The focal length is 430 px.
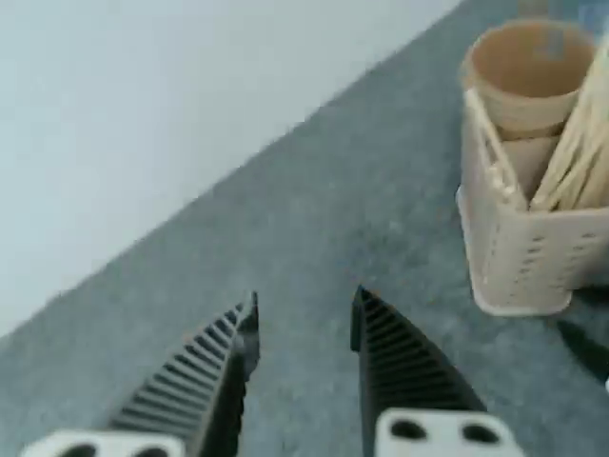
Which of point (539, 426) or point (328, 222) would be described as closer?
point (539, 426)

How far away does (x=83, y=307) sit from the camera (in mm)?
406

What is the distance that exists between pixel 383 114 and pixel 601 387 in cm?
28.8

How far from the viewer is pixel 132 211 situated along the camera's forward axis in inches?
19.30

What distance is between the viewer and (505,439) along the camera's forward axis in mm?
72

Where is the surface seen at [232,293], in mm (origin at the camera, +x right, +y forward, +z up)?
(-55, 380, -63)

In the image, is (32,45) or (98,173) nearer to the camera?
(32,45)

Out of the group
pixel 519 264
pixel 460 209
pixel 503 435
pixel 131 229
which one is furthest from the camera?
pixel 131 229

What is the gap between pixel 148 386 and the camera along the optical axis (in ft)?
0.285

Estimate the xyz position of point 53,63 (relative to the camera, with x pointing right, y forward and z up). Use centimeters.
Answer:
(-20.6, 36.9, 13.5)

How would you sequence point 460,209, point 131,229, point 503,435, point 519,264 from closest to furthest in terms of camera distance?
point 503,435 → point 519,264 → point 460,209 → point 131,229

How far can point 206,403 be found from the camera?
8.3cm

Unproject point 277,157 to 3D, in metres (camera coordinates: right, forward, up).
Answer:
(-0.018, 0.430, 0.064)

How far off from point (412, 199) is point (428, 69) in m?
0.152

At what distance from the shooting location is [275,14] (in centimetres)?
44.4

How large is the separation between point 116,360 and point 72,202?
178 millimetres

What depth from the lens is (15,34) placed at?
337mm

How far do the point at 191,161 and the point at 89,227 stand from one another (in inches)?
5.23

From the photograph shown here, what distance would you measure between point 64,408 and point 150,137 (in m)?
0.269

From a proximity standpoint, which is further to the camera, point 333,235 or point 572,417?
point 333,235

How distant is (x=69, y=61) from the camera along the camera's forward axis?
0.376 m

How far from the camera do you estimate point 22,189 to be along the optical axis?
426 millimetres

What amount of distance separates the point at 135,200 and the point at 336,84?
278mm
